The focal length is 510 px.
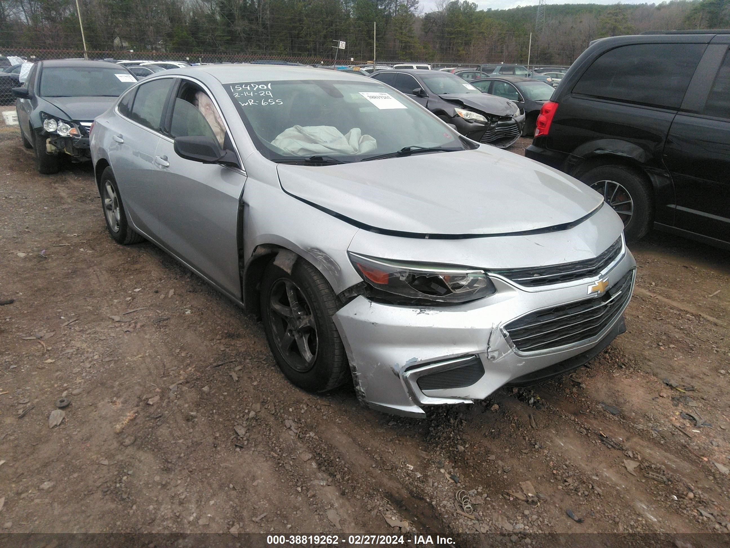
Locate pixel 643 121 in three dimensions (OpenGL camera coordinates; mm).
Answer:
(2470, 1352, -4484)

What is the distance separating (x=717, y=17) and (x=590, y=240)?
4673cm

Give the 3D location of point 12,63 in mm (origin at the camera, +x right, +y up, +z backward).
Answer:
(-16219, 9654, -23266)

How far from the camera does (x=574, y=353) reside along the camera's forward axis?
2.39 m

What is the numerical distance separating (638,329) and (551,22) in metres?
65.6

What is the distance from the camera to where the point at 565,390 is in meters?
2.84

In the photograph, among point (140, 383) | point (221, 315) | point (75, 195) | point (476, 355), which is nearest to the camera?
point (476, 355)

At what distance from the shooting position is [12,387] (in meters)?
2.85

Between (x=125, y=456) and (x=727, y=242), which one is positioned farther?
(x=727, y=242)

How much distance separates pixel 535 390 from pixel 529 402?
0.12 m

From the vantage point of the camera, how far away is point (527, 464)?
2328 millimetres

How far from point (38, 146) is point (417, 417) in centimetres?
783

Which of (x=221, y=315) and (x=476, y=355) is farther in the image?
(x=221, y=315)

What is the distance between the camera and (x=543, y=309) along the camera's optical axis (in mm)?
2158

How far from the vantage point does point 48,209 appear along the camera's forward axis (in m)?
6.16

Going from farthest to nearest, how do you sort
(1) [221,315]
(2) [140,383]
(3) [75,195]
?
(3) [75,195]
(1) [221,315]
(2) [140,383]

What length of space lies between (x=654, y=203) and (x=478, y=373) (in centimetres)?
330

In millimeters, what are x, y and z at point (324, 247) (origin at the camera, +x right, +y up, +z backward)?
(-188, 121, -2326)

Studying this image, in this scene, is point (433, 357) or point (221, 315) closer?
point (433, 357)

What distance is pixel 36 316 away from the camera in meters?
3.63

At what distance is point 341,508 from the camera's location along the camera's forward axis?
2104 millimetres

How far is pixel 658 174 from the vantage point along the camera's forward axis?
14.4 feet

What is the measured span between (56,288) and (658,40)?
5614mm
